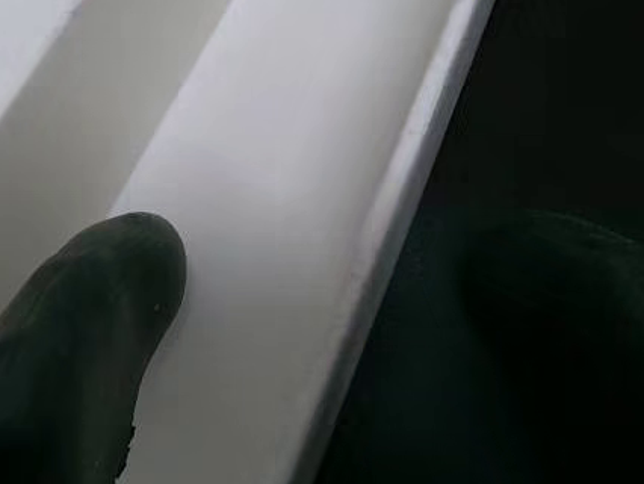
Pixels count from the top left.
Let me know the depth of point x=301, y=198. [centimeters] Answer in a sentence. The camera is separated from point x=301, y=198 by 11.8 cm.
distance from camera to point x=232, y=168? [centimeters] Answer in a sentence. The z-distance from the camera to point x=232, y=168 is 12.4 cm.
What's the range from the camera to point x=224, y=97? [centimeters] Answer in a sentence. The distance between the lens and point x=224, y=97 is 13.0 cm.
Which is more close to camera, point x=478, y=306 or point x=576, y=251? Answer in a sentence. Measured from the camera, the closer of point x=478, y=306 and point x=576, y=251 is point x=576, y=251.
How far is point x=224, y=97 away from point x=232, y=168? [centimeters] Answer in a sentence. distance from point x=224, y=97 to point x=232, y=168 is roughly 1.7 cm
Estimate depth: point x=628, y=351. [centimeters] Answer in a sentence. The estimated depth of point x=628, y=351 from the camera is 6.4 cm.
